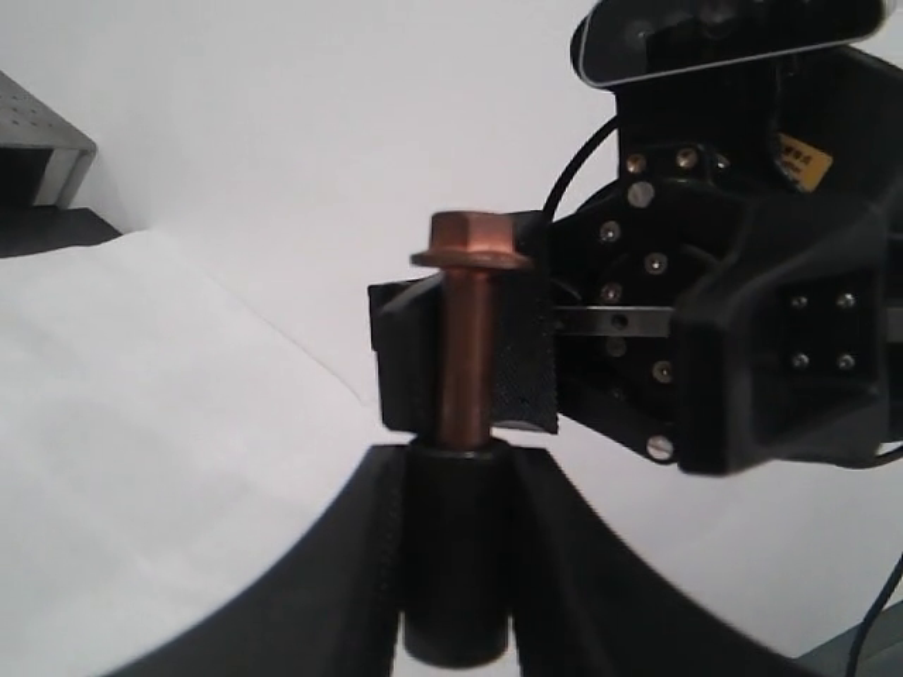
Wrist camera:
### From this photo, how wide is the yellow label located at (800, 155) (cm)? Number only.
1.0

### Estimate how far from the lens the black sleeve located at (453, 556) is. I need it in cm. Number only.
10.2

### Report the depth value at the yellow label located at (800, 155). I need it in cm. Number only.
15.8

### Measure the straight-line distance from the yellow label located at (800, 155) to the black sleeve located at (453, 556). I need it in cm. Number only.
11.9

